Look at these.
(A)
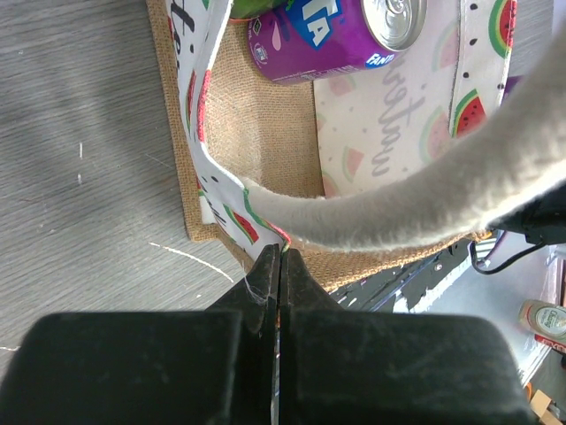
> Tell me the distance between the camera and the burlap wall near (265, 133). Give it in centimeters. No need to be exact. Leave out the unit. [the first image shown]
28
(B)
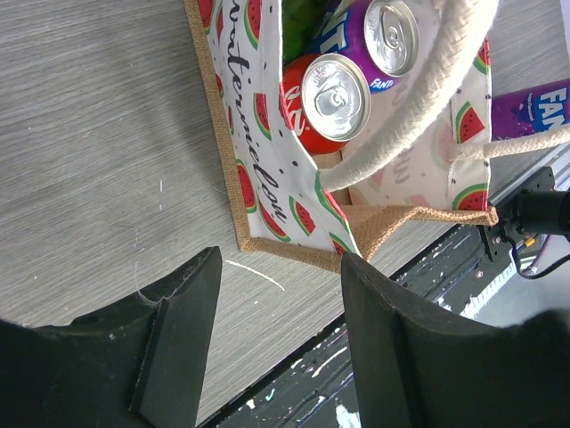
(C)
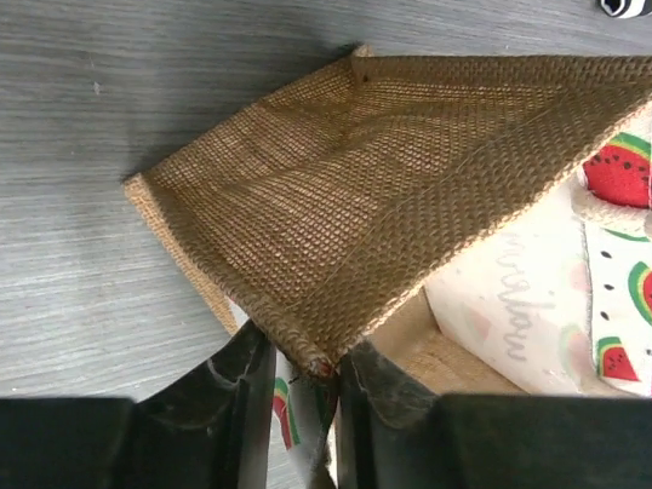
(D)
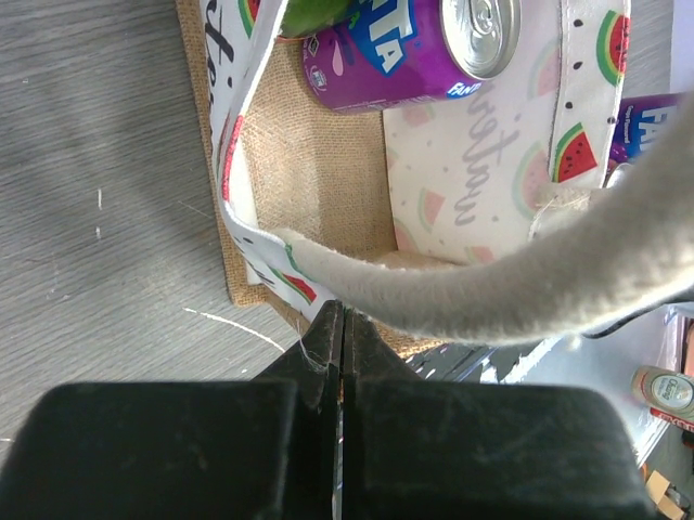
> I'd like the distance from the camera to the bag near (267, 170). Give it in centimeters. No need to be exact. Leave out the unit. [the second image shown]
21
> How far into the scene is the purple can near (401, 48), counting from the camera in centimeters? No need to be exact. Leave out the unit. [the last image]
19
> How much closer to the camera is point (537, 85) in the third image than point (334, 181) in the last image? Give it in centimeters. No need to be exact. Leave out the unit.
13
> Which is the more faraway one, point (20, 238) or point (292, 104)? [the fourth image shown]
point (292, 104)
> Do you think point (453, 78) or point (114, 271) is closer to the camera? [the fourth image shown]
point (453, 78)
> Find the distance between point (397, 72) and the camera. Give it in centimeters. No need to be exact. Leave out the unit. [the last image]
20
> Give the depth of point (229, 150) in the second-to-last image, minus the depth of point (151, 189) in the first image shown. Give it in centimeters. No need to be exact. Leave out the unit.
-3
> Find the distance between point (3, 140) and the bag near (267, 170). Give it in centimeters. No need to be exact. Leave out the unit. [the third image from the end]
18
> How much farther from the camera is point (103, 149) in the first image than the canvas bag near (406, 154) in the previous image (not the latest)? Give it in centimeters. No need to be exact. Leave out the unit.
6
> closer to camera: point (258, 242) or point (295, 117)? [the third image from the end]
point (295, 117)
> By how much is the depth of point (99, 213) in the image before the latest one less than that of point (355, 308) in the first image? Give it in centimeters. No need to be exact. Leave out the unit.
18
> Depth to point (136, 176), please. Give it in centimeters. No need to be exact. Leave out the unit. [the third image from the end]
27
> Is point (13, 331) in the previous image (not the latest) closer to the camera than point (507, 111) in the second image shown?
yes
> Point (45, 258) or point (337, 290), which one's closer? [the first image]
point (45, 258)
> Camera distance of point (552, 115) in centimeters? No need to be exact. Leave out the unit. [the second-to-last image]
14
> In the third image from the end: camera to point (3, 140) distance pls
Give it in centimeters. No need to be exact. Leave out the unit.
23
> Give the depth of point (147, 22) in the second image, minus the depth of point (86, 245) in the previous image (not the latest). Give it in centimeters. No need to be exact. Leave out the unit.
6
